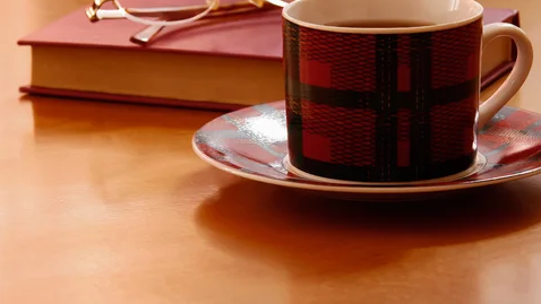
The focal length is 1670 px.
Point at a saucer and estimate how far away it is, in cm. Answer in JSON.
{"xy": [495, 148], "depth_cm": 63.6}
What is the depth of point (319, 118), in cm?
60.4
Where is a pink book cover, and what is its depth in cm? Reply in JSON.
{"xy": [188, 41], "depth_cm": 74.3}
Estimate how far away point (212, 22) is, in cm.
77.6
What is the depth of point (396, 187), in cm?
58.2
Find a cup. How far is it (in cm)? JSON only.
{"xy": [389, 84], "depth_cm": 59.3}
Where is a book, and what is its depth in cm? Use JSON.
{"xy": [185, 58], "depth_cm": 72.9}
